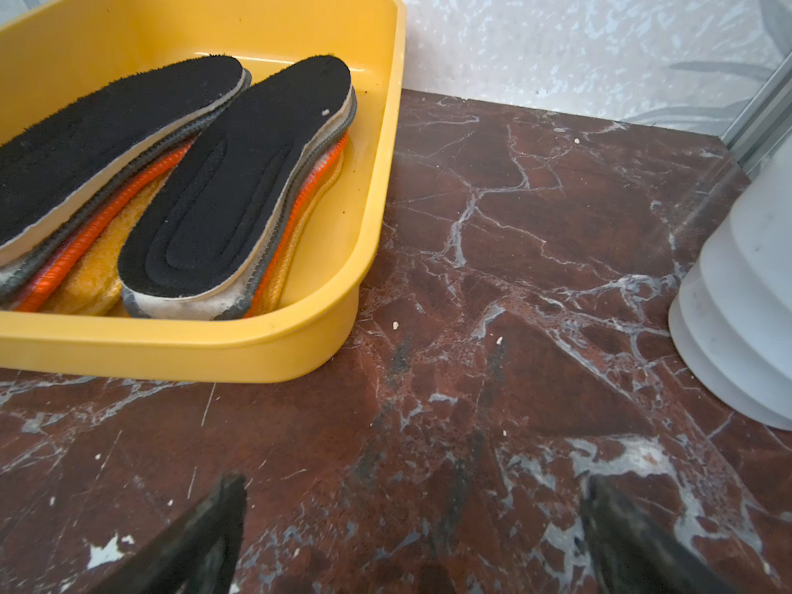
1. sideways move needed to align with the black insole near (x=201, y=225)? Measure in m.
0.111 metres left
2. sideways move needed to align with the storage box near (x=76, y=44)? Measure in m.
0.246 metres left
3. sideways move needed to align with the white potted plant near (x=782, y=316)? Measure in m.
0.156 metres right
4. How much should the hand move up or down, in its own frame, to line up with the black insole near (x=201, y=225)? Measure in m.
0.041 metres up
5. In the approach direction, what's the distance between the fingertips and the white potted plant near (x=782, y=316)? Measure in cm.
6.1 centimetres
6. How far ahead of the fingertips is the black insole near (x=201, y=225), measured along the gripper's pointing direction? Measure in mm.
110 millimetres
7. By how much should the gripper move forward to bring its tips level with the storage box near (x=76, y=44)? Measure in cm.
23.1 centimetres
